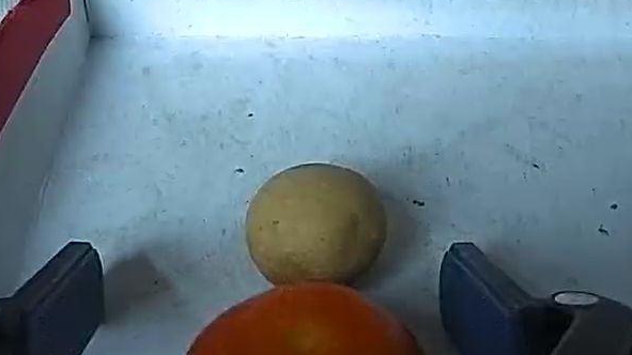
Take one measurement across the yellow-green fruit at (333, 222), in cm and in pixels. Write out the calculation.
Actual size ~ 2.9 cm
Edge pixels: (246, 224), (385, 222)
Size in the image = sqrt((385 - 246)**2 + (224 - 222)**2) = 139 px
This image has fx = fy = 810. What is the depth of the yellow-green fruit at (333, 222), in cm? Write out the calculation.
Depth = focal length * actual size / size in the image = 810 * 2.9 / 139 = 16.9 cm
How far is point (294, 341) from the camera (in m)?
0.122
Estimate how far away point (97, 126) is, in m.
0.217
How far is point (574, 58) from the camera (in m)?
0.242
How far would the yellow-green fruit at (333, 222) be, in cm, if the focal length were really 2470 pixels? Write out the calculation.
Depth = focal length * actual size / size in the image = 2470 * 2.9 / 139 = 51.5 cm
